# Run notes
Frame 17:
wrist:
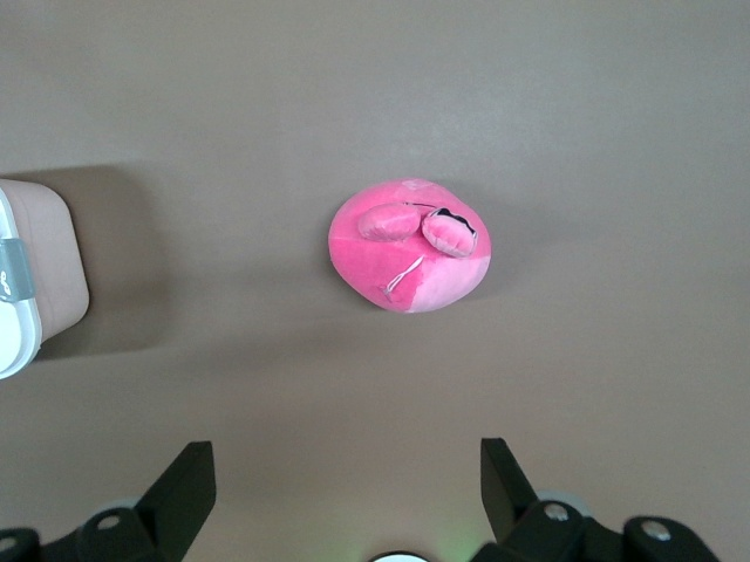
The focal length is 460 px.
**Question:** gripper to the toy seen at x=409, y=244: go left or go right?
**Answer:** Right

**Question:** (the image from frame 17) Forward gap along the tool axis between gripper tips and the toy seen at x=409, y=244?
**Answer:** About 30.2 cm

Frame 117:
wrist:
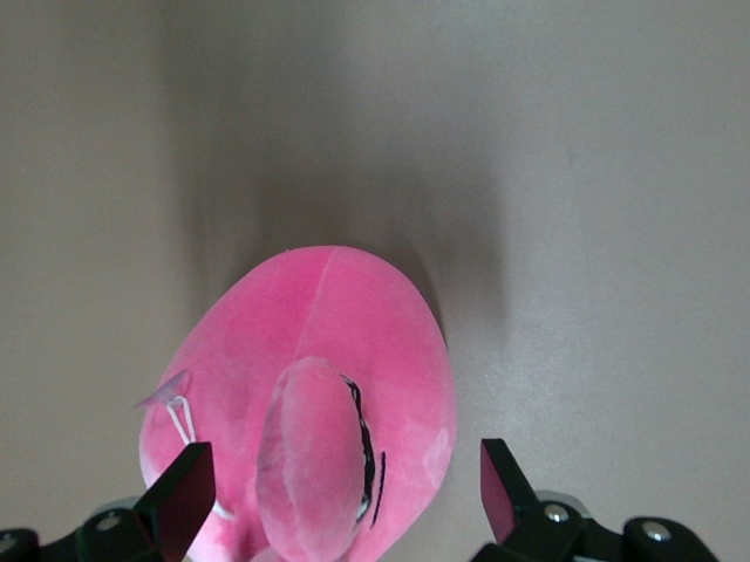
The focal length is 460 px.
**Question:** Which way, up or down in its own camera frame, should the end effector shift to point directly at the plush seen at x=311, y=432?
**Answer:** Up

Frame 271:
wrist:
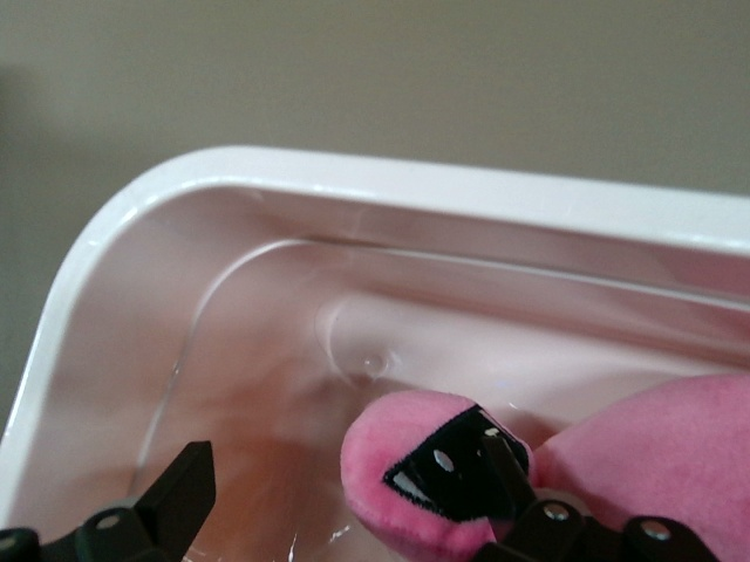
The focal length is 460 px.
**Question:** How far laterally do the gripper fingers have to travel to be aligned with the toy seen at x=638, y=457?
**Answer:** Right 9.7 cm

